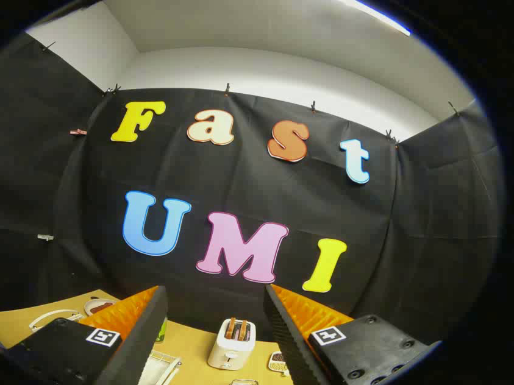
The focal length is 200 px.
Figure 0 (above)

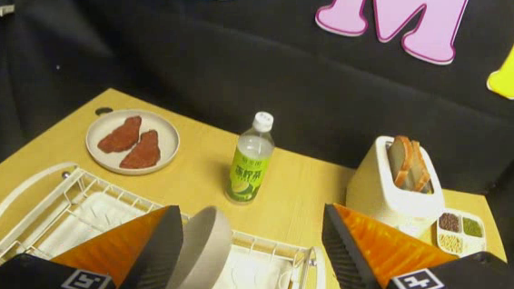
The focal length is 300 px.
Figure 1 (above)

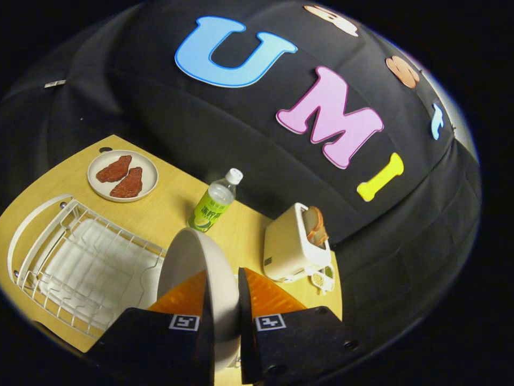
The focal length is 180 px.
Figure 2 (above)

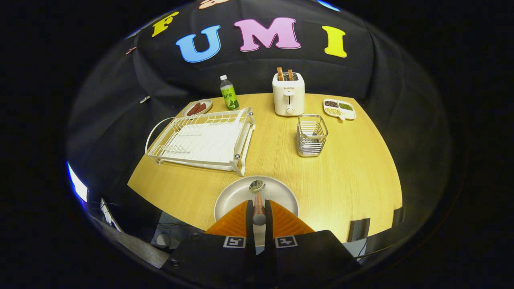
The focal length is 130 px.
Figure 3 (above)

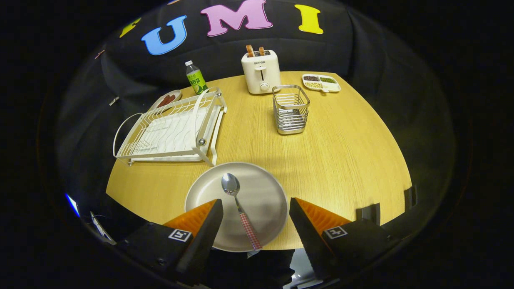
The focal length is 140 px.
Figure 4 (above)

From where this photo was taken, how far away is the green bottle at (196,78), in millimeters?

456

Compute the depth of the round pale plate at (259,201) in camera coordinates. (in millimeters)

232

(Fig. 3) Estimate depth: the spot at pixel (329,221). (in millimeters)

232

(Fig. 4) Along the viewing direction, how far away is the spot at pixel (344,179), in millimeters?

233

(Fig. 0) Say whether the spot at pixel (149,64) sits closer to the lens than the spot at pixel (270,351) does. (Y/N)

N

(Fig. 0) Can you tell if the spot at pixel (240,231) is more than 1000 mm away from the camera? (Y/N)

N

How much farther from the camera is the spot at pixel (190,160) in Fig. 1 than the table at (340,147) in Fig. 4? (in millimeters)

326

